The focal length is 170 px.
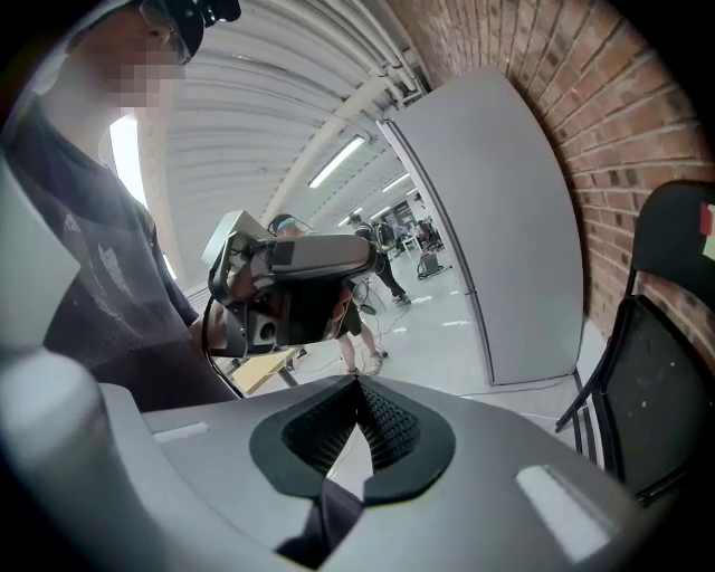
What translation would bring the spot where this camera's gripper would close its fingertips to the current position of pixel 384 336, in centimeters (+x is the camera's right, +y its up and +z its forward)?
(36.5, -54.8, 199.6)

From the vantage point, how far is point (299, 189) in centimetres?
293.4

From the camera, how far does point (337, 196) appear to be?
3863mm

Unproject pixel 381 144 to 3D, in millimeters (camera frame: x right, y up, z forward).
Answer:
(497, 2926, 2769)

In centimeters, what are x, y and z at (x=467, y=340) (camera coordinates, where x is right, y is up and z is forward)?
(95.1, -43.2, 127.2)

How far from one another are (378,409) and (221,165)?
2.708 m

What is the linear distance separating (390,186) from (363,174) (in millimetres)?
752

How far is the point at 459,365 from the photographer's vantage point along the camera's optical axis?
1.087 meters

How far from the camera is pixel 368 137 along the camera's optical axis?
202.9 centimetres

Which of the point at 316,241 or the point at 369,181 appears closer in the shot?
the point at 316,241

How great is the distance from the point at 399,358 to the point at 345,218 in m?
3.690

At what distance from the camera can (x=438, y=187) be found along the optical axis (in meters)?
0.555

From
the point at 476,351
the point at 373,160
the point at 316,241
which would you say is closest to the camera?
the point at 316,241

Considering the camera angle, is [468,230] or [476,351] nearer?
[468,230]

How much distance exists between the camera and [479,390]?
811mm

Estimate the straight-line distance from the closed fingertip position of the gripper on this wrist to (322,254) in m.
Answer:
0.083

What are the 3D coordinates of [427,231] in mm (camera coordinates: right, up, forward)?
(1614, 1332, 3595)

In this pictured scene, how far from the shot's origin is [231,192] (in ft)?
6.676

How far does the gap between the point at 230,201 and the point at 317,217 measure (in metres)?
2.209

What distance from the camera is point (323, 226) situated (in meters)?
4.224

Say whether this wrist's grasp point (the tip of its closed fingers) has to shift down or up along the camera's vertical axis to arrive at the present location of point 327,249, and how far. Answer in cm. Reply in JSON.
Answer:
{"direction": "up", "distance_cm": 8.3}

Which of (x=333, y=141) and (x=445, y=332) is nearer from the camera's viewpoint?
(x=445, y=332)

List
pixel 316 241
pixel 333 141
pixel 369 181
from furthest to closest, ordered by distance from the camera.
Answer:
pixel 369 181
pixel 333 141
pixel 316 241

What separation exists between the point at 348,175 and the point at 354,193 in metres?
0.674

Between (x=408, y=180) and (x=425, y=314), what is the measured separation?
3.422 m

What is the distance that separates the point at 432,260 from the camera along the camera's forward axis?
3167 millimetres

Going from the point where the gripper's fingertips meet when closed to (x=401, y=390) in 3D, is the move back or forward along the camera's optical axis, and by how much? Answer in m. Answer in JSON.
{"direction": "back", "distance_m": 0.025}
